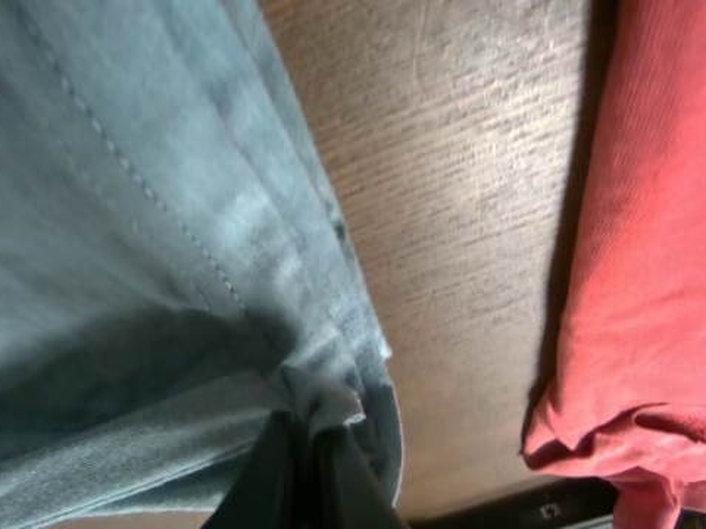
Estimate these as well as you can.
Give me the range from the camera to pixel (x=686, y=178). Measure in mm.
114 mm.
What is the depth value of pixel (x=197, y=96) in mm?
82 mm.
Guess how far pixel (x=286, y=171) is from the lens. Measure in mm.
96 mm.
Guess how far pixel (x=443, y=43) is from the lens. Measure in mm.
89 mm.
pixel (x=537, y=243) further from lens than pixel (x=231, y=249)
Yes.
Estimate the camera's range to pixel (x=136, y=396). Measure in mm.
126 mm.
